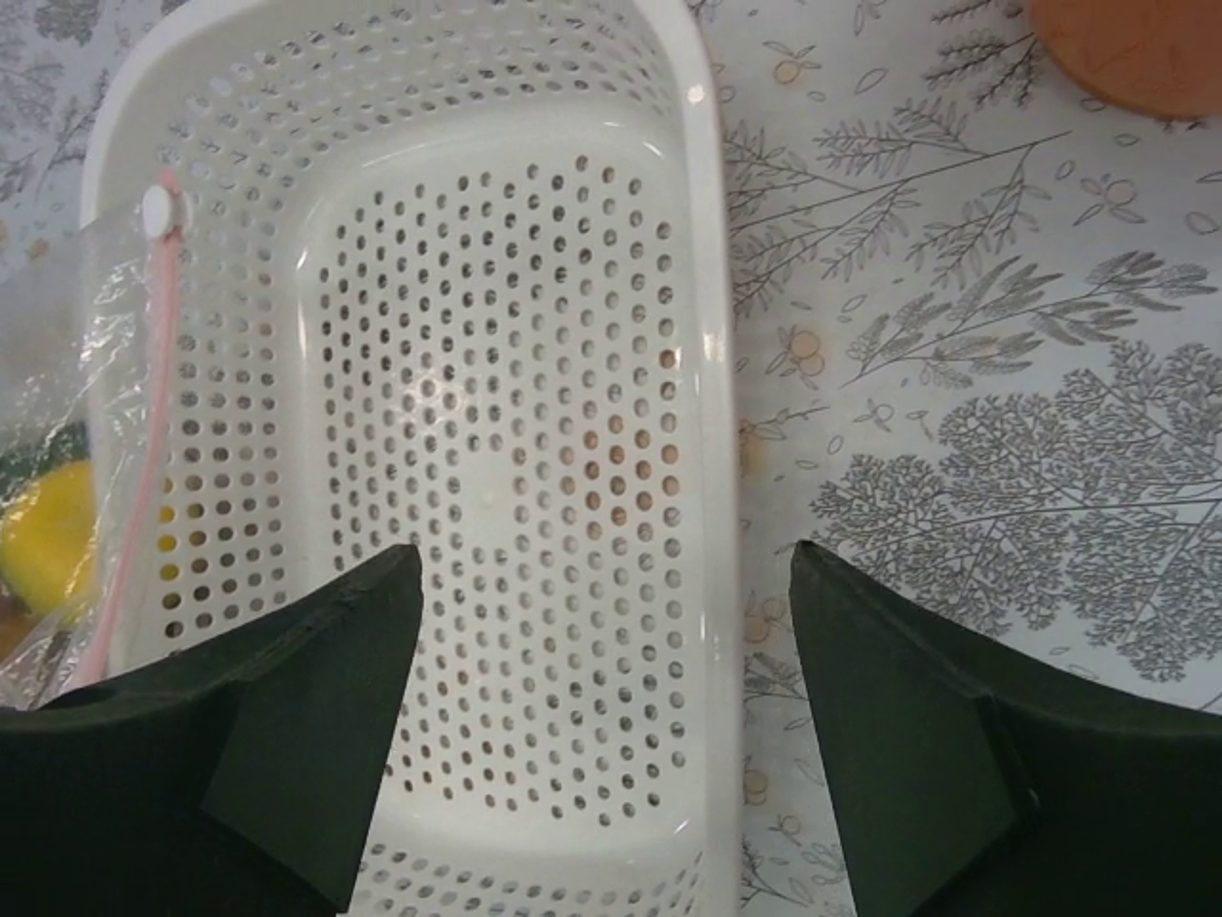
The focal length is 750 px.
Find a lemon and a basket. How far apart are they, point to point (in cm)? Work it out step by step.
Lemon: at (48, 539), depth ≈ 29.2 cm
Basket: at (455, 339), depth ≈ 31.4 cm
Gap across the image ≈ 17.7 cm
Depth gap = 31.4 − 29.2 = 2.2 cm
Distance = √(gap across the image² + depth gap²) = √(17.7² + 2.2²) = 17.8 cm
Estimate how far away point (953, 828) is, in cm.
7.9
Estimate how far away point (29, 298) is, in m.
0.29
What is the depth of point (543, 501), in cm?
30.8
